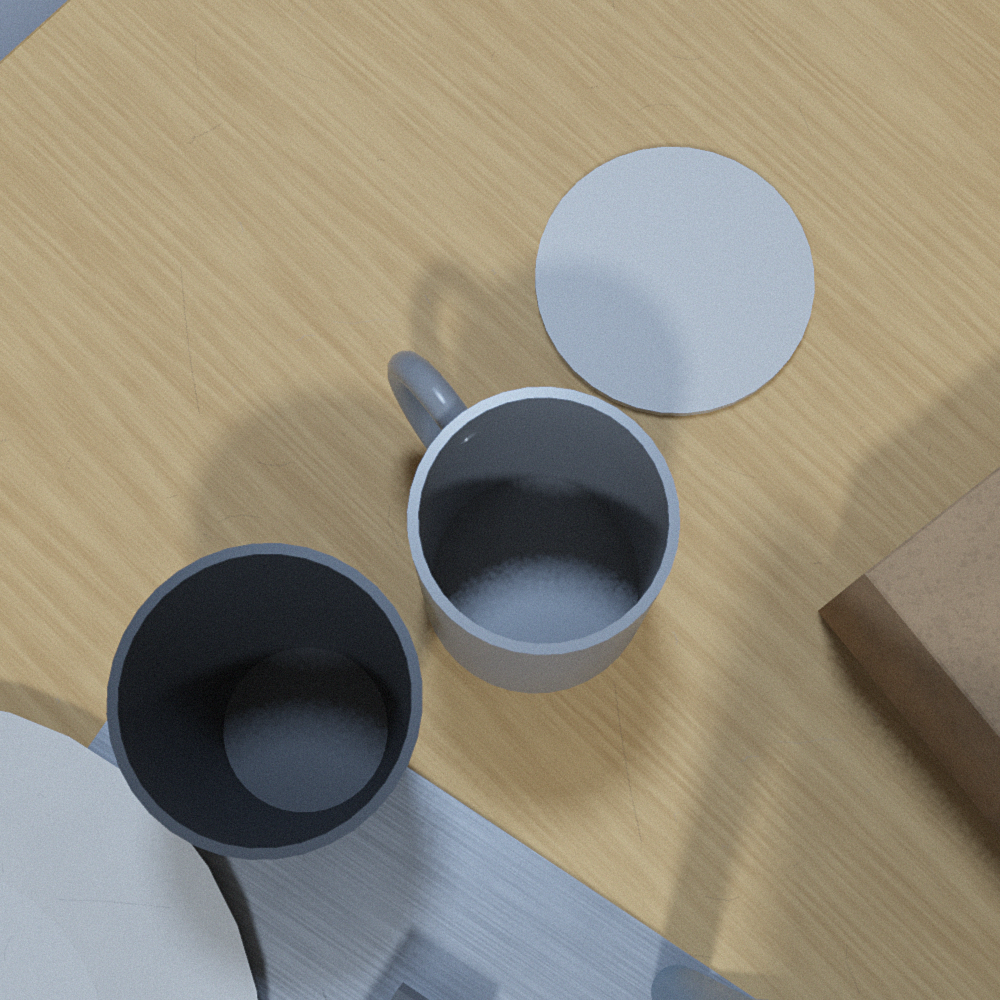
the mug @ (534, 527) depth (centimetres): 59.6
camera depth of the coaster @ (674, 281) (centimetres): 61.4
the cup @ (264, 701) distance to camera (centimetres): 58.2
